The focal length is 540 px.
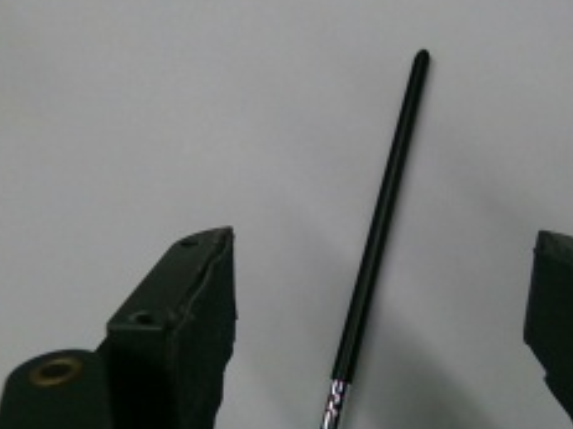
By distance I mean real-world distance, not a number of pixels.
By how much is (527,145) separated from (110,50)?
159 mm

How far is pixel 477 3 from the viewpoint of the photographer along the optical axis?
0.623ft

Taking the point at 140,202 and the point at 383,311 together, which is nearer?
the point at 383,311

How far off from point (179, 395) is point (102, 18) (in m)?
0.197

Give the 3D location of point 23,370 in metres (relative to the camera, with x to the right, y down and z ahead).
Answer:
(-0.032, 0.019, 0.067)

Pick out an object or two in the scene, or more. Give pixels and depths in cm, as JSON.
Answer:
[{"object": "thin black brush", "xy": [375, 236], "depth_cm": 15.7}]

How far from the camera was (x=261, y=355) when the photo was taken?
152 millimetres

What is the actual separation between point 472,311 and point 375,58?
3.73 inches

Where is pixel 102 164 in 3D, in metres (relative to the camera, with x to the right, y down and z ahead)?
(-0.063, -0.017, 0.194)

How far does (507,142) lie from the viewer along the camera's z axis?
16.4cm

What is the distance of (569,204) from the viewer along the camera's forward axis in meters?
0.151

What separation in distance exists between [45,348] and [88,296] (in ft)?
0.063

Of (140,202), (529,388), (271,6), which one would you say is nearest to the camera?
(529,388)

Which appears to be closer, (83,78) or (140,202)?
(140,202)

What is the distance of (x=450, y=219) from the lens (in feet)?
0.517

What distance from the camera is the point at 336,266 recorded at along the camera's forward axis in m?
0.159

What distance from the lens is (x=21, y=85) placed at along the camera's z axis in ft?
0.720

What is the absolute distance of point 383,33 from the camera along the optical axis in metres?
0.193
